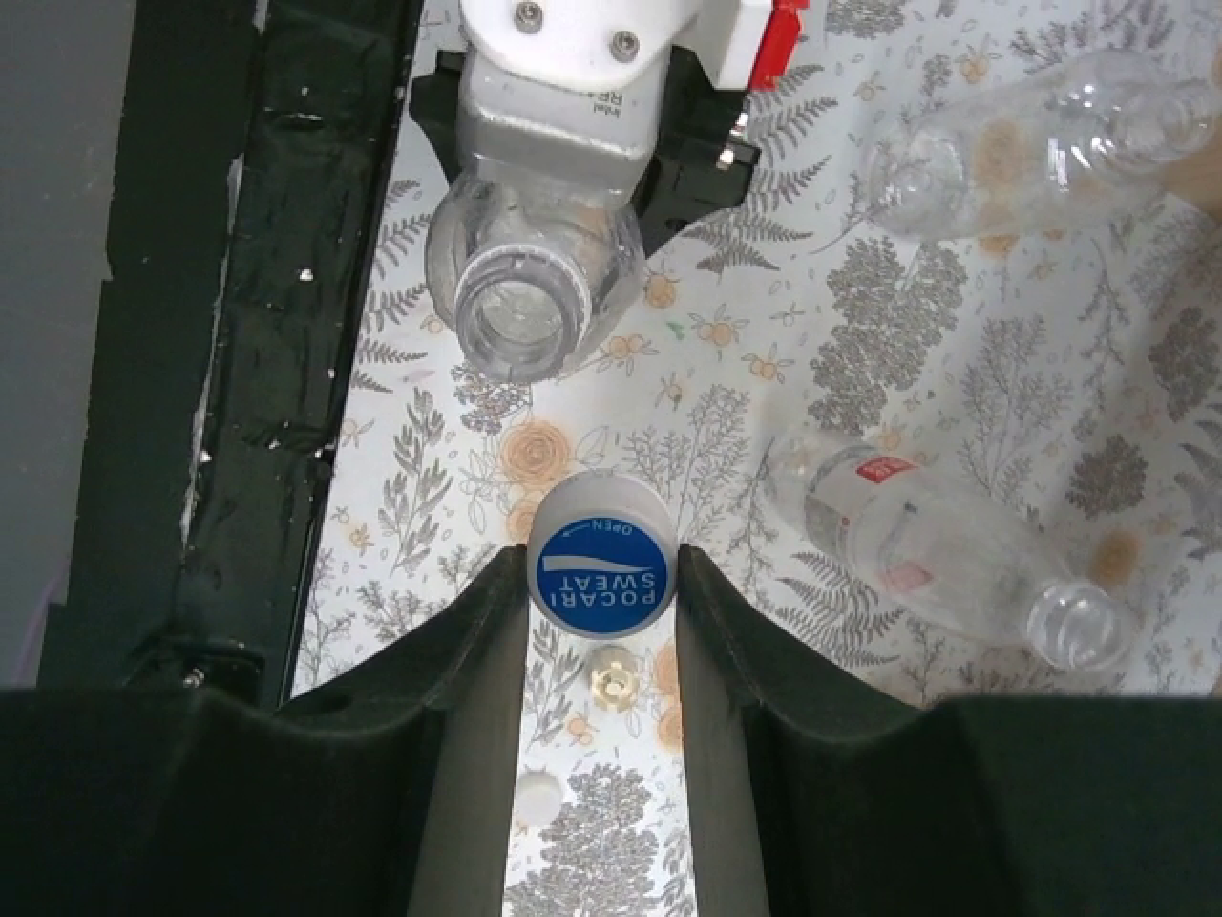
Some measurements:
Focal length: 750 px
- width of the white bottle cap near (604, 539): 2.8 cm
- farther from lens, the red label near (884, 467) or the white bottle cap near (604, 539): the red label
